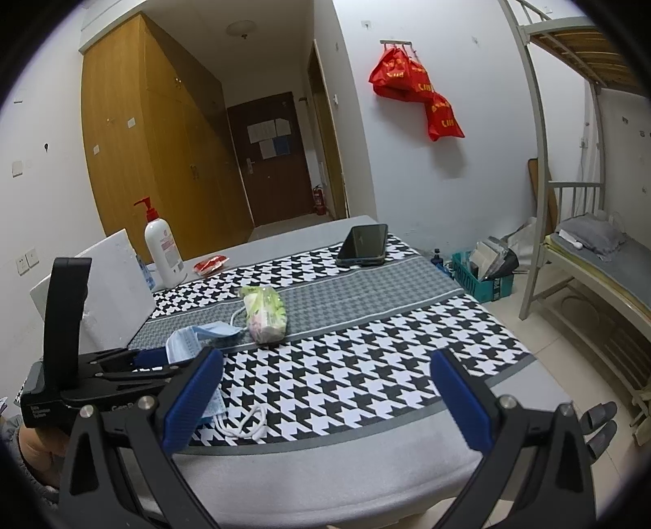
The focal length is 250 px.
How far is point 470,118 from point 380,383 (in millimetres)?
1692

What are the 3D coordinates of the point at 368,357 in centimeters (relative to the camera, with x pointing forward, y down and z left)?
(21.8, 7.3, -3.9)

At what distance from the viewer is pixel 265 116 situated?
3.168m

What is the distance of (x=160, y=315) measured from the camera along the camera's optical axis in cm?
36.6

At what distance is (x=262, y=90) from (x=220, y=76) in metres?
0.726

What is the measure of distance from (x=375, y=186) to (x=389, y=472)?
136.4cm

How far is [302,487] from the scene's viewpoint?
0.120 m

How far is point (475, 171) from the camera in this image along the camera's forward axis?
1.306 metres

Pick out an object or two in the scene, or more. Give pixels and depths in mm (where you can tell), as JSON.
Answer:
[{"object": "tissue pack", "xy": [265, 313], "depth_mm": 258}, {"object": "mask", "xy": [191, 342], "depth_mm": 198}, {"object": "crate", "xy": [484, 273], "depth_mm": 1285}, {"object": "bunk bed", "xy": [590, 244]}]

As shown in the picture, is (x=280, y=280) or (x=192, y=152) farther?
(x=192, y=152)

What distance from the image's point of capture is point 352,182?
69.00 inches

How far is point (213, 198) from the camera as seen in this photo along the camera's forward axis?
7.395 ft

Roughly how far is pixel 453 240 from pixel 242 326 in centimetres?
157.9

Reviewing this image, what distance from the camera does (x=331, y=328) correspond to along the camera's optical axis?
0.266 metres

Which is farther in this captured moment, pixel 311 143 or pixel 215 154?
pixel 311 143

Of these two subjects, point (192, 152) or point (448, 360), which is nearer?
point (448, 360)

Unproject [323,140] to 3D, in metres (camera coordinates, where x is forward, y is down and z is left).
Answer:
(2.518, -1.540, 0.033)

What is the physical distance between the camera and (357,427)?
15.8 centimetres
